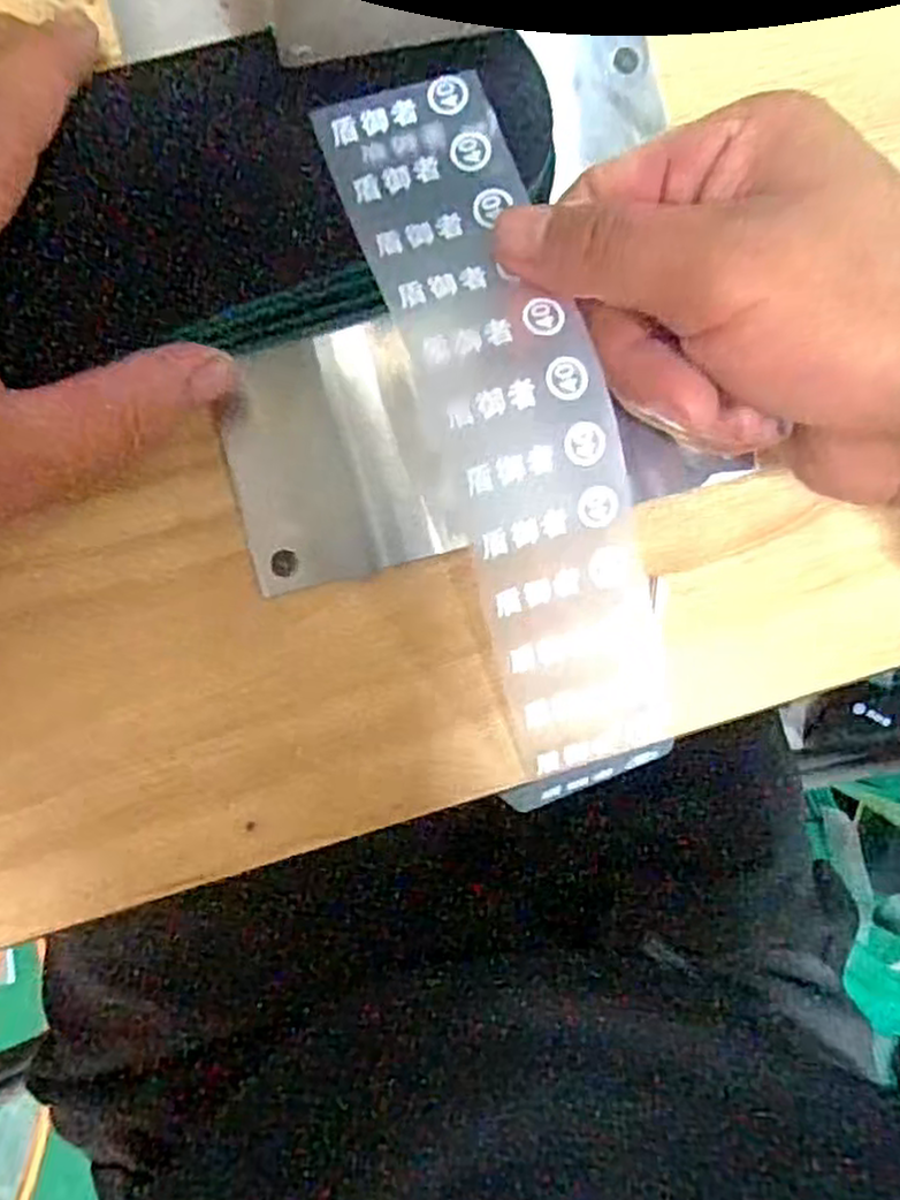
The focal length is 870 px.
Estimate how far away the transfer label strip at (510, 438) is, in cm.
22.4
